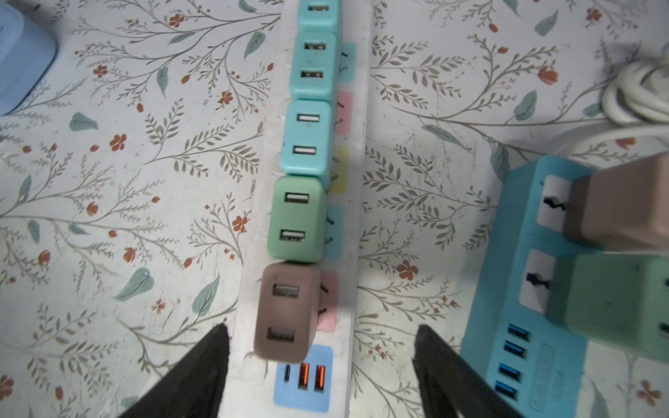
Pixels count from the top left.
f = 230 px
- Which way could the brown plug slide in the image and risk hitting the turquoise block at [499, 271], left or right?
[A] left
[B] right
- B
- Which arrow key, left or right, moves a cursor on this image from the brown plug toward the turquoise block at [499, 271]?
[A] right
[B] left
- A
